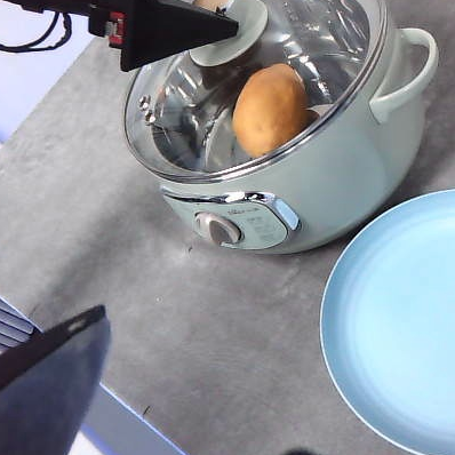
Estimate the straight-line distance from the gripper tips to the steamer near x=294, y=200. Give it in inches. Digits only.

10.1

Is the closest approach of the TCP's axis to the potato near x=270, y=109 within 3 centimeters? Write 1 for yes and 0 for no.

1

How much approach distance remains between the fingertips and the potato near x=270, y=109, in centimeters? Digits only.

32.4

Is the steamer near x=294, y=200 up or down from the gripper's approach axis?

down

